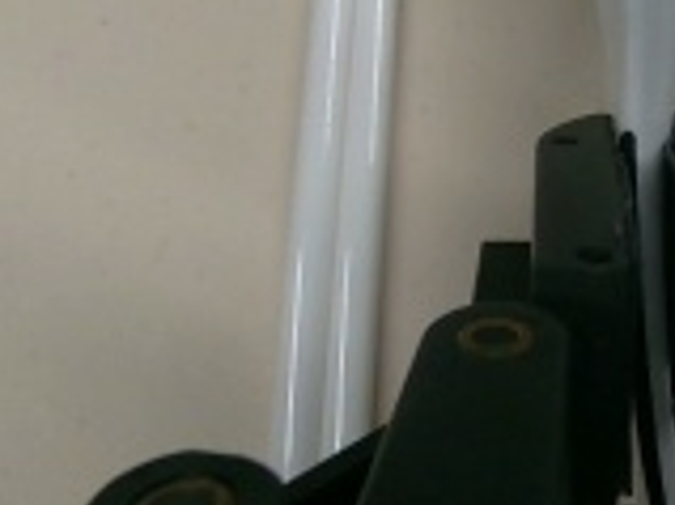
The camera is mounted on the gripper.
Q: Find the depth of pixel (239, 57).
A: Around 0.127m.
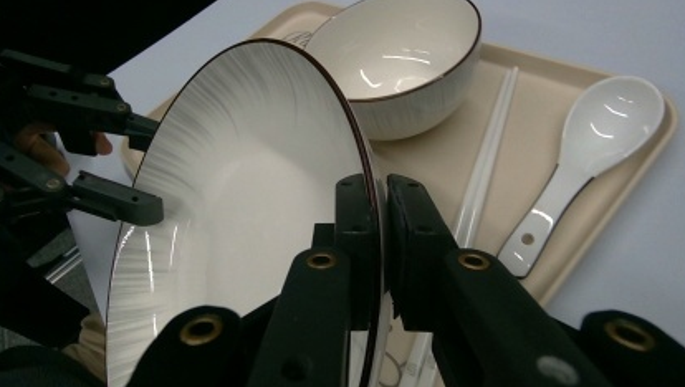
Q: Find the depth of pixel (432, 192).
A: Around 0.227m.
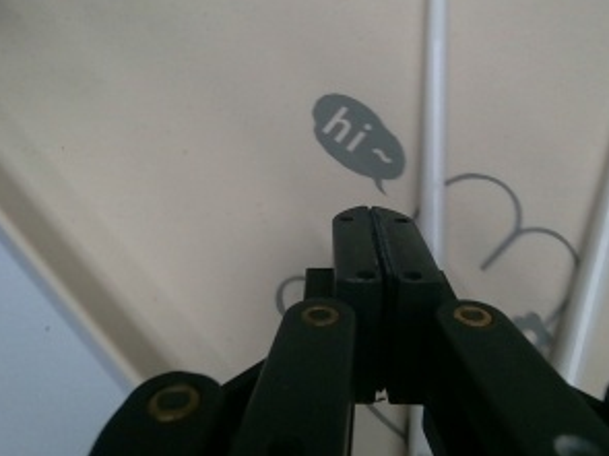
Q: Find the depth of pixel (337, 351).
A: Around 0.063m.
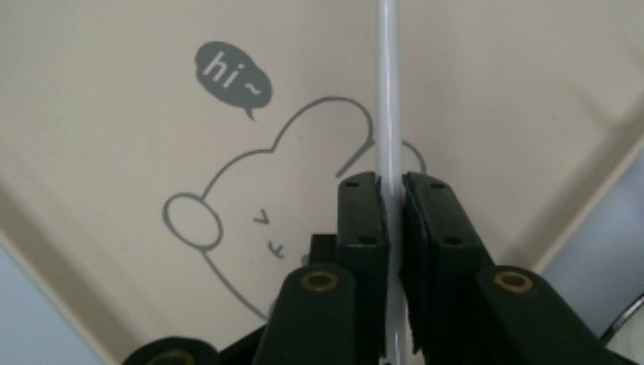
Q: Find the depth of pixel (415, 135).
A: Around 0.145m.
